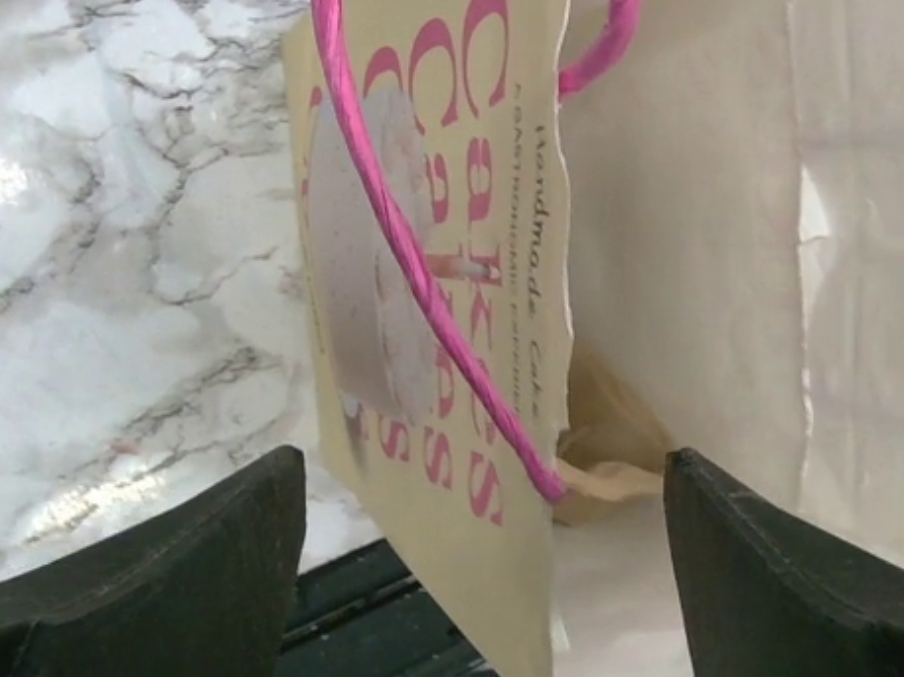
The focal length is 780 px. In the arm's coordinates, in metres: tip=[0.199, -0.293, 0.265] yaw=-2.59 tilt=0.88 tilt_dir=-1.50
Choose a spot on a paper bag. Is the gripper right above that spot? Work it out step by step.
Paper bag: at (822, 34)
Spot straight below the gripper: (251, 355)
Offset right in the image: about 0.110 m
Offset up in the image: about 0.100 m
Image right, in the arm's axes = (cos(yaw), sin(yaw)) = (cos(-2.59), sin(-2.59)) = (-0.852, -0.524)
Image up, in the arm's axes = (-sin(yaw), cos(yaw)) = (0.524, -0.852)
Move = offset right * image right + offset up * image up = 0.110 * (-0.852, -0.524) + 0.100 * (0.524, -0.852) = (-0.041, -0.143) m
Goal = tip + move = (0.199, -0.293) + (-0.041, -0.143) = (0.158, -0.436) m
Length of the move = sqrt((-0.041)^2 + (-0.143)^2) = 0.149 m
Lined up (within 0.02 m)? 0.149 >= 0.02, so no
